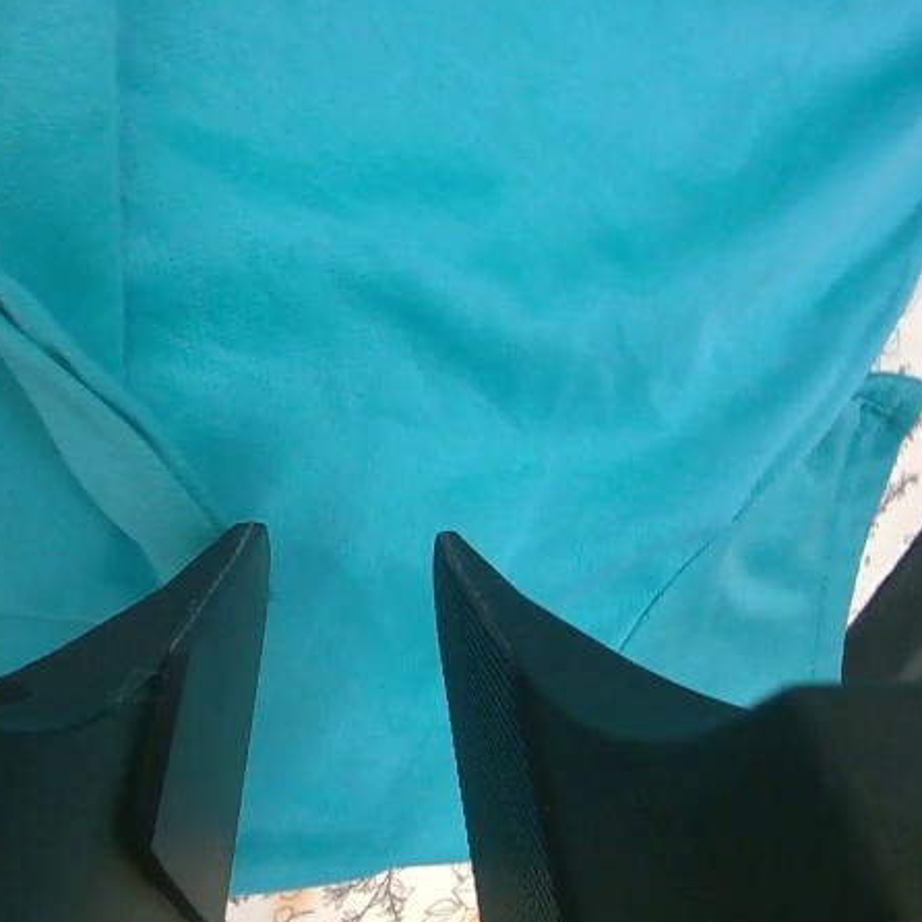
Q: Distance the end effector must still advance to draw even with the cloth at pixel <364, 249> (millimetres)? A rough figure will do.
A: 64
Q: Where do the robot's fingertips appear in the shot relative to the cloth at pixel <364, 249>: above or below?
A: below
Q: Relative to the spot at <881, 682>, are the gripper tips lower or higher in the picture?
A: higher
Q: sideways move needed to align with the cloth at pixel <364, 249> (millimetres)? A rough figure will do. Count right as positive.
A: +4
